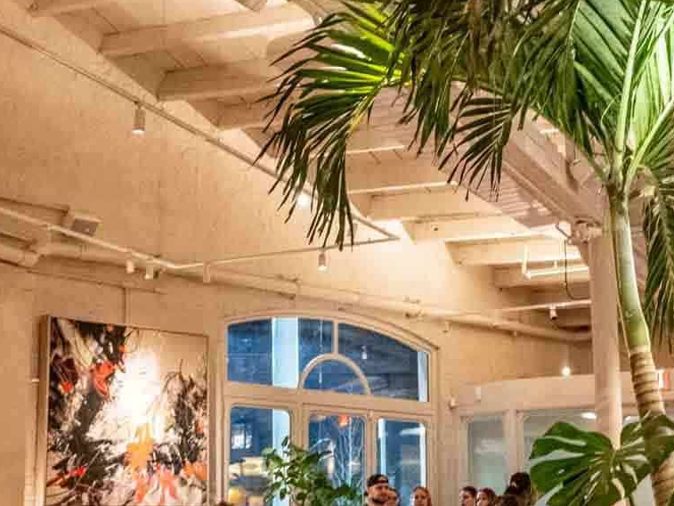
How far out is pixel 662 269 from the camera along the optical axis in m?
4.95

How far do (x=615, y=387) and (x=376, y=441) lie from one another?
6.07m

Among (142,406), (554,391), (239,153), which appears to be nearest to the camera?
(239,153)

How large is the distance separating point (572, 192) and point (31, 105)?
15.5ft

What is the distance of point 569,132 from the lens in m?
4.16

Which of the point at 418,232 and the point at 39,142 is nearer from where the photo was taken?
the point at 39,142

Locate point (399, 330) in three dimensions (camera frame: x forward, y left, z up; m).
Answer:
(13.68, -0.74, -0.91)

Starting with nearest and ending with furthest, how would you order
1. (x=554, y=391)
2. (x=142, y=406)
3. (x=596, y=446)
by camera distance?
(x=596, y=446), (x=142, y=406), (x=554, y=391)

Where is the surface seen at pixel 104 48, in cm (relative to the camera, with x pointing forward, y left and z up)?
(1070, 205, 180)

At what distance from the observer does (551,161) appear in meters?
7.88

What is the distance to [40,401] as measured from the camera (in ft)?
32.5

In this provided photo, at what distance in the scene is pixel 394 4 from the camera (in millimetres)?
3958

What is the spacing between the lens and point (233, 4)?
9.69 meters

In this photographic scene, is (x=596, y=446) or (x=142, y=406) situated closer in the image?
(x=596, y=446)

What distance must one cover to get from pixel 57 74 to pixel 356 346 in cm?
480

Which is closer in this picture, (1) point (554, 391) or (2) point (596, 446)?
(2) point (596, 446)

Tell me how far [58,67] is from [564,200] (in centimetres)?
464

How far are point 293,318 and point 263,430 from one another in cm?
130

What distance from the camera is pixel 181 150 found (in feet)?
37.6

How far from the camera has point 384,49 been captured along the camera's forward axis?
13.8ft

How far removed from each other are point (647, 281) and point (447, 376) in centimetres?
910

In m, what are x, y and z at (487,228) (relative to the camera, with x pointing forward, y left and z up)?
(13.03, -1.69, 0.27)

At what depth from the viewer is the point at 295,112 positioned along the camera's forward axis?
4.27 metres
